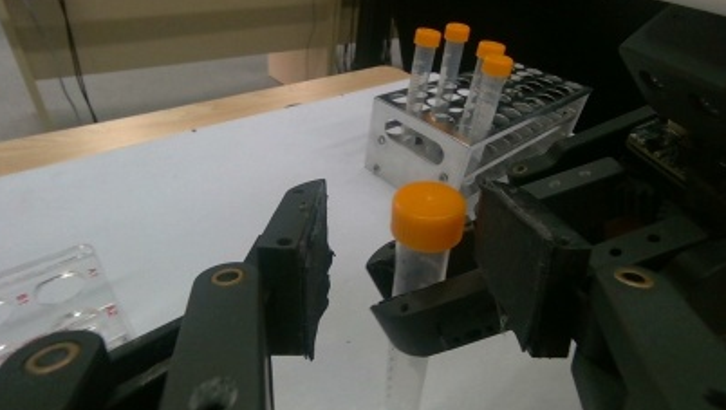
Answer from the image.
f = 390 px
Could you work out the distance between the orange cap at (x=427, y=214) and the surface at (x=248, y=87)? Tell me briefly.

~224.2 centimetres

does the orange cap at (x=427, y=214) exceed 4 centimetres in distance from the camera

yes

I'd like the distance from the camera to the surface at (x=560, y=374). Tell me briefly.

It's 22.9 centimetres away.

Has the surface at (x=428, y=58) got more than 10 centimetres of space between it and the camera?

yes

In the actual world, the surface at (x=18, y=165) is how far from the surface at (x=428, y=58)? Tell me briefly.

My estimate is 38.3 centimetres.

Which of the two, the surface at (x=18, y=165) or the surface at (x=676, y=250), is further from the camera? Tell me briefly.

the surface at (x=18, y=165)

